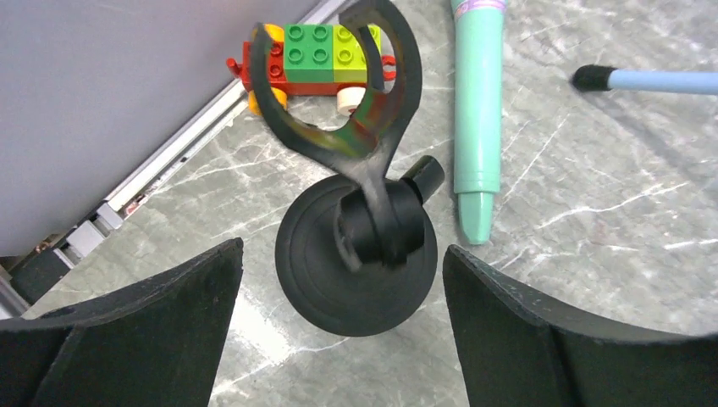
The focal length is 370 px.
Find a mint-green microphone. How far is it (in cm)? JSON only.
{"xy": [477, 110], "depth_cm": 25.8}
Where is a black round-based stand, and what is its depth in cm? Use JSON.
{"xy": [326, 275], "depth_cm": 24.9}
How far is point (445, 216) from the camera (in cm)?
27.5
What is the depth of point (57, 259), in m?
0.268
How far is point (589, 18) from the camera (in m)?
0.305
